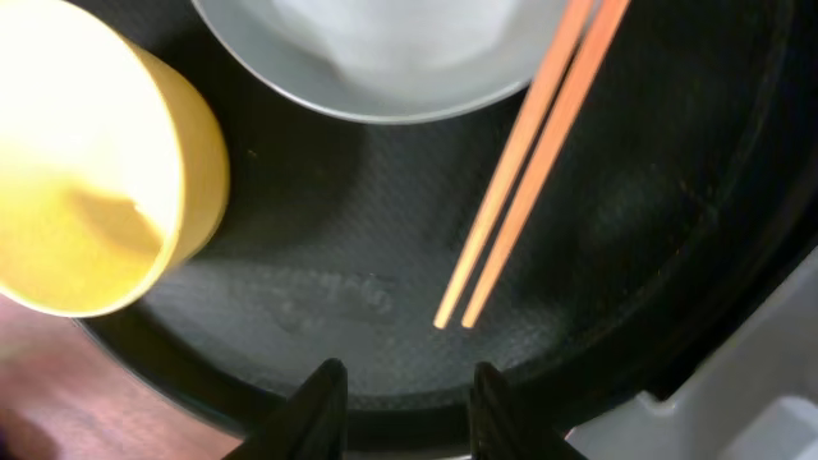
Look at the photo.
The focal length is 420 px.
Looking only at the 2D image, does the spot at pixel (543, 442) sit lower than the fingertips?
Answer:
Yes.
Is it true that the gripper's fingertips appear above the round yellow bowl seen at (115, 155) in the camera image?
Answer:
No.
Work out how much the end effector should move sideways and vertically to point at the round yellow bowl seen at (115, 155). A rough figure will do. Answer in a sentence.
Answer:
Move the gripper 14 cm left and 2 cm up.
